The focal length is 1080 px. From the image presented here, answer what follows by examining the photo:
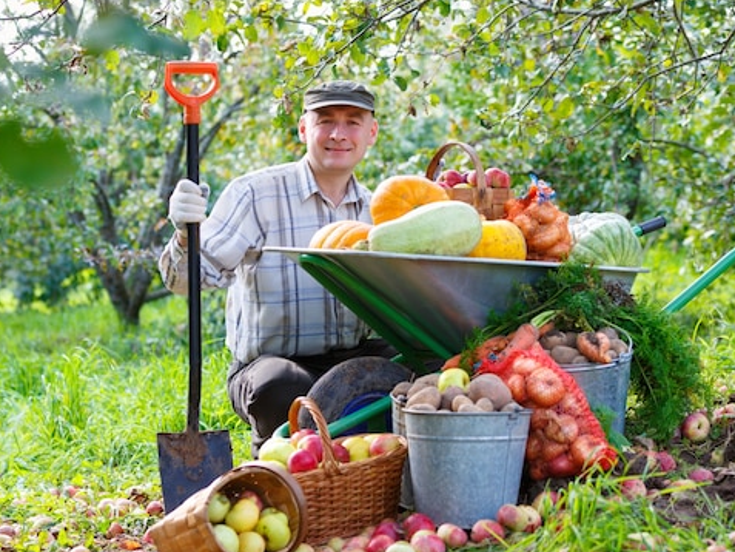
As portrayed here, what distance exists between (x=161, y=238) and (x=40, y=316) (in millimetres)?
3770

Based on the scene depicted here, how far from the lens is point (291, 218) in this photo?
161 inches

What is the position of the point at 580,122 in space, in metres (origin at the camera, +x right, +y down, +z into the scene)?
(1.34, -0.96, 6.81)

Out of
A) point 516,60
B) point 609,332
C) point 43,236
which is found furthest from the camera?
point 43,236

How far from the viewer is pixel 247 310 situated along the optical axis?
408 centimetres

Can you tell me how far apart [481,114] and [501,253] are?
1.26 m

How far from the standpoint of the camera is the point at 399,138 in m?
7.76

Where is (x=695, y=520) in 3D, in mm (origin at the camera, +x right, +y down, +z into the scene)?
(821, 611, 2701)

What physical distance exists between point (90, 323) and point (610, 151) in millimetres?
5538

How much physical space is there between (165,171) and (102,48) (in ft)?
22.6

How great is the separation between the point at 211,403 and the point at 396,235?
240 cm

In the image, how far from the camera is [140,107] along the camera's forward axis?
3.93 metres

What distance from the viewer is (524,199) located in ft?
11.8

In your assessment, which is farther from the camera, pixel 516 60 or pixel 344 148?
pixel 516 60

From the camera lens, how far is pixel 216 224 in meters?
3.90

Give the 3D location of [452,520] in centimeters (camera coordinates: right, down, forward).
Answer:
(23, 65, 287)

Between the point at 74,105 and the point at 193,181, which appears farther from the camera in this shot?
the point at 193,181

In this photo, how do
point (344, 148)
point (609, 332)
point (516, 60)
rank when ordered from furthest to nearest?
1. point (516, 60)
2. point (344, 148)
3. point (609, 332)

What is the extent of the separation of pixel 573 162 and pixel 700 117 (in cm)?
83

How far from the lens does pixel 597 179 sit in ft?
22.5

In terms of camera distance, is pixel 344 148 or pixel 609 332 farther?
pixel 344 148

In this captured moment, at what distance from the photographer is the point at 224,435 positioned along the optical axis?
341 cm

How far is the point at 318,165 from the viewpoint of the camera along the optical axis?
407 centimetres
